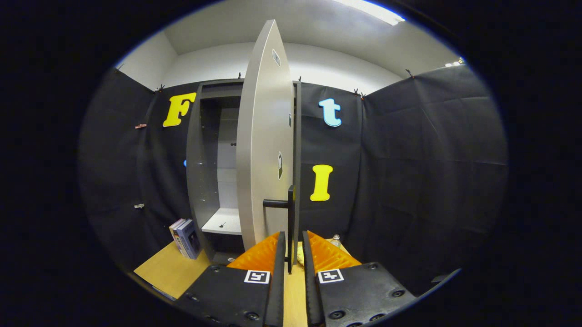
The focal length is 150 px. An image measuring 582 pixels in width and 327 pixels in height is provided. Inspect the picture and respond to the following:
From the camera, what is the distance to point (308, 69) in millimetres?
985

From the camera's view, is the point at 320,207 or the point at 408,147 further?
the point at 320,207

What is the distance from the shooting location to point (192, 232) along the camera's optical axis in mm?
580

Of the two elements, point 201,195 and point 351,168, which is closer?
point 201,195

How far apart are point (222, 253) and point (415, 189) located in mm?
1055

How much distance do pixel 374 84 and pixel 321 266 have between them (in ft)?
5.527

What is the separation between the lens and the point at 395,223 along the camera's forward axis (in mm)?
712

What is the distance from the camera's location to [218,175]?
0.681 m

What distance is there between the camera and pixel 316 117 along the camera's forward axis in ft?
3.268

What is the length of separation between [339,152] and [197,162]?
0.904 metres

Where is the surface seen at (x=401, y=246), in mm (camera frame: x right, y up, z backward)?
(653, -540, -608)

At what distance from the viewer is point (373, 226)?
2.896ft

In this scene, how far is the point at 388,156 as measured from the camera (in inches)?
33.20

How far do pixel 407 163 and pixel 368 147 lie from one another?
378 mm

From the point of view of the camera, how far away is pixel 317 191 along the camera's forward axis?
1028 mm

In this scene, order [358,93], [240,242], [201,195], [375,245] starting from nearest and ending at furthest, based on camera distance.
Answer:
[201,195] < [240,242] < [375,245] < [358,93]

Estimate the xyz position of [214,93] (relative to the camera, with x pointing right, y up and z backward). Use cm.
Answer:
(-28.4, 31.2, -40.9)

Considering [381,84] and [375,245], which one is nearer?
[375,245]

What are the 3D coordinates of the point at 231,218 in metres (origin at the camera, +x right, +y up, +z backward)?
(-0.262, -0.234, -0.553)

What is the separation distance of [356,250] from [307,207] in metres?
0.623

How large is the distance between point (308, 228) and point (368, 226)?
1.502 feet

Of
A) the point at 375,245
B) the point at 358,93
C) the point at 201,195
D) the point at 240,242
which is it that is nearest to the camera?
the point at 201,195

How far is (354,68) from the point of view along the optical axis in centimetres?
106.6
